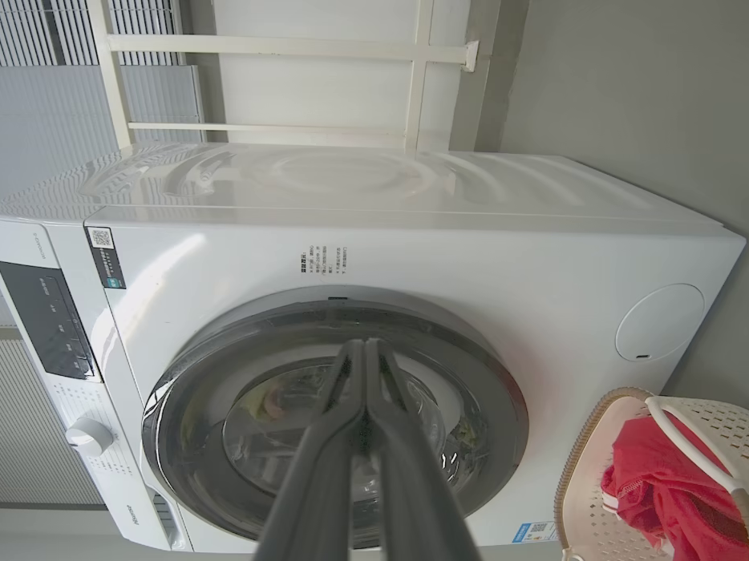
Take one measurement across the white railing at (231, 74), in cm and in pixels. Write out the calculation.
Real span ≈ 71.8 cm
Opposite edges: (102, 74), (424, 74)
Span in pixels = 424 - 102 = 322 px
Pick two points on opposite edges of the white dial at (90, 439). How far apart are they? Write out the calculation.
Real span ≈ 4.8 cm
Opposite edges: (75, 423), (102, 451)
Span in pixels = √((102 - 75)² + (451 - 423)²) = 39 px
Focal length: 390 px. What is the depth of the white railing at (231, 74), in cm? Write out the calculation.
Depth = focal length × real span / span in pixels = 390 × 71.8 / 322 = 87.0 cm
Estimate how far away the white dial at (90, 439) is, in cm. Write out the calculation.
Depth = focal length × real span / span in pixels = 390 × 4.8 / 39 = 48.0 cm
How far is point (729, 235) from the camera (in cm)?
37.2
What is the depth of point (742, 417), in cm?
35.4
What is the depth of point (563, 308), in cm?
40.1
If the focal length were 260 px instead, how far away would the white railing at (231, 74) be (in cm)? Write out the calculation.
Depth = focal length × real span / span in pixels = 260 × 71.8 / 322 = 58.0 cm
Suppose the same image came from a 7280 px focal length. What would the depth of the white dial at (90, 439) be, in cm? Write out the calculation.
Depth = focal length × real span / span in pixels = 7280 × 4.8 / 39 = 896.0 cm
